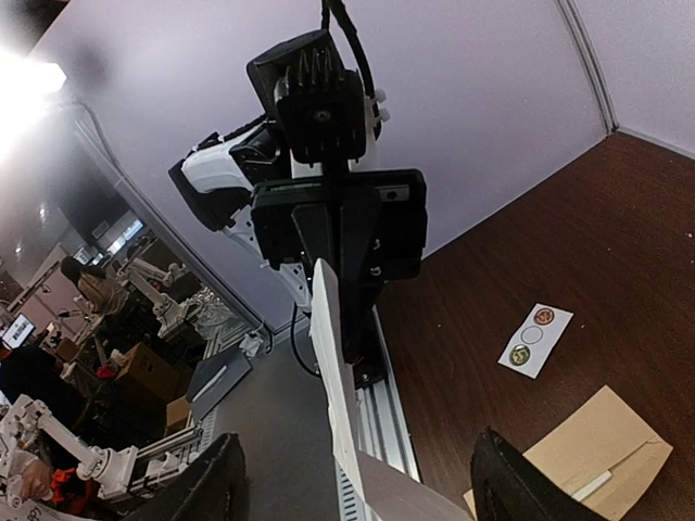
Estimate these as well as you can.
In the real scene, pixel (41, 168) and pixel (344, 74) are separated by 874mm, point to point.
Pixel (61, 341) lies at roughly 2661mm from the camera.
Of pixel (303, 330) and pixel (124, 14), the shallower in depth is pixel (124, 14).
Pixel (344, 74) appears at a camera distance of 132mm.
